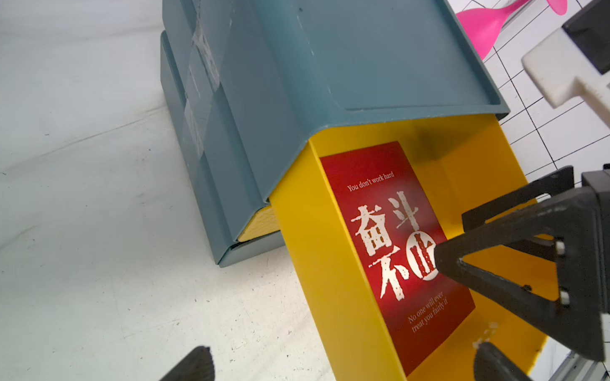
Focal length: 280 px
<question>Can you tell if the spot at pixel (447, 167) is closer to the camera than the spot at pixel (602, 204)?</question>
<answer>No.</answer>
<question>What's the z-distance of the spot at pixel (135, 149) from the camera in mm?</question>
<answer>It's 296 mm away.</answer>
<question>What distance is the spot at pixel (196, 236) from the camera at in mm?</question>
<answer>The camera is 287 mm from the spot at pixel (196, 236).</answer>
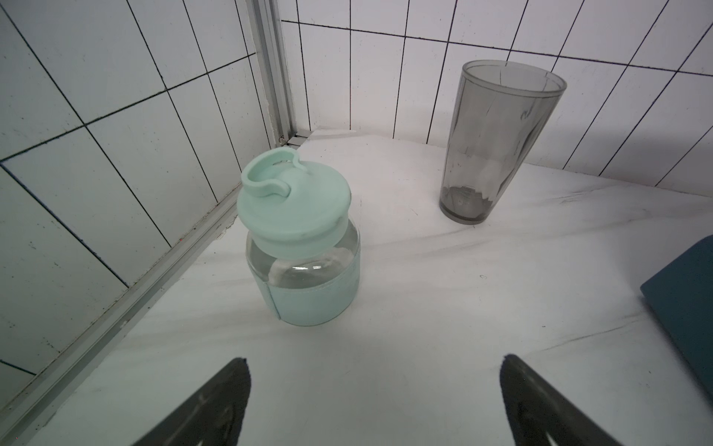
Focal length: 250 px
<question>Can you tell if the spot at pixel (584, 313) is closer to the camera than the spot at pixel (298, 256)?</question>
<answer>No.</answer>
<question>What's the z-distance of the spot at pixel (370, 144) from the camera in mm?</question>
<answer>It's 392 mm away.</answer>
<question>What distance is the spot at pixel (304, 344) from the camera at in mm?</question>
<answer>The camera is 184 mm from the spot at pixel (304, 344).</answer>
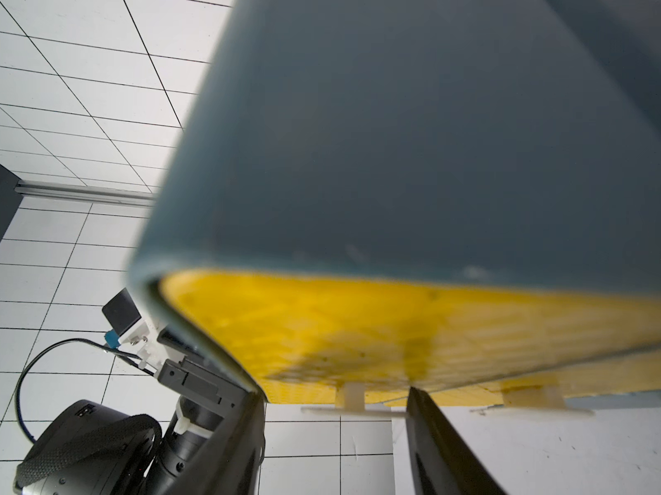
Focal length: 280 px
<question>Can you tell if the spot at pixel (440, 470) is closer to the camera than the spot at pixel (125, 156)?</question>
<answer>Yes.</answer>
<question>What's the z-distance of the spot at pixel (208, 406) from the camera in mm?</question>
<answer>It's 181 mm away.</answer>
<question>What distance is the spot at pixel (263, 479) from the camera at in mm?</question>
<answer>The camera is 559 mm from the spot at pixel (263, 479).</answer>
